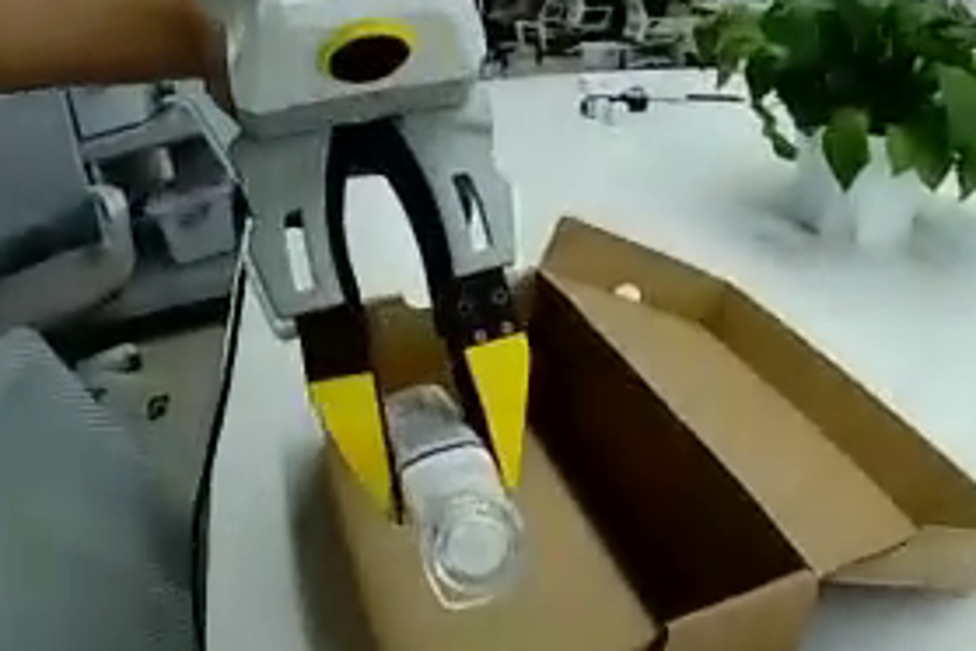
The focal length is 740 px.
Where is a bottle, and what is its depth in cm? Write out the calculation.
Position in the image: (463, 516)
Opposite edges: (408, 509), (498, 479)
Size in pixels = sqrt((498 - 408)^2 + (509 - 479)^2) = 95 px
Real size ≈ 2.5 cm
Distance from the camera = focal length * real size / size in pixels = 740 * 2.5 / 95 = 19.5 cm
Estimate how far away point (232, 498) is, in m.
0.422
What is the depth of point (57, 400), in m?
0.316
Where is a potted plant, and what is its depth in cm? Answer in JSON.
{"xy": [907, 96], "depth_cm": 60.7}
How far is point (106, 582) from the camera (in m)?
0.312
